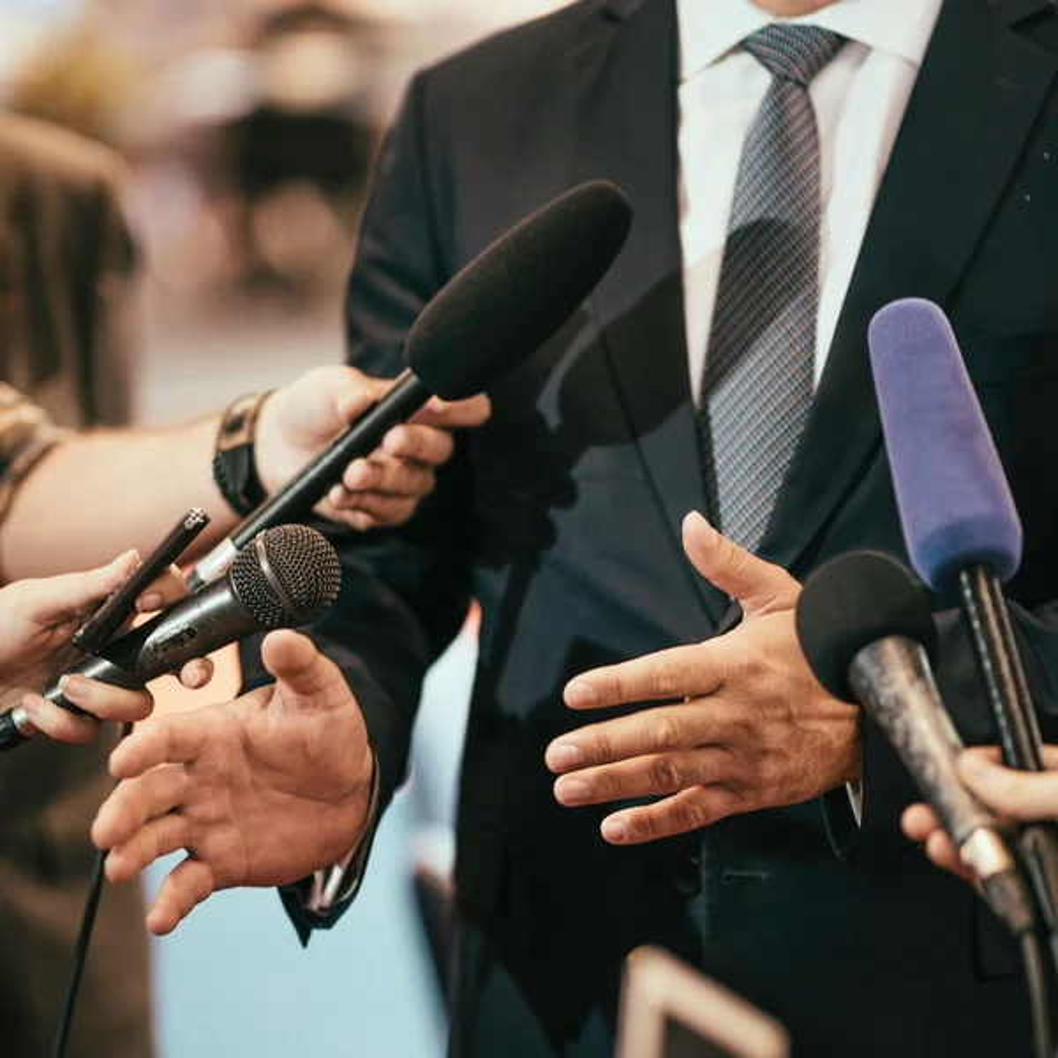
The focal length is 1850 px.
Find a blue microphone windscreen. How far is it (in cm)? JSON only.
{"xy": [938, 450], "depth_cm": 80.7}
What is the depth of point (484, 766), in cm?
119.5
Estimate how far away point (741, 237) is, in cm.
111.6
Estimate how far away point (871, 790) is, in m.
0.97
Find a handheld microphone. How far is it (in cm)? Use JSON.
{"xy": [468, 335], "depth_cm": 99.2}
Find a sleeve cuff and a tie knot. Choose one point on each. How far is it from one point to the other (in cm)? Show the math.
Sleeve cuff: pixel (335, 877), depth ≈ 106.0 cm
Tie knot: pixel (794, 50), depth ≈ 112.6 cm
Difference in the image plane ≈ 56.0 cm
Depth difference = 112.6 − 106.0 = 6.6 cm
Distance = √(difference in the image plane² + depth difference²) = √(56.0² + 6.6²) = 56.4 cm
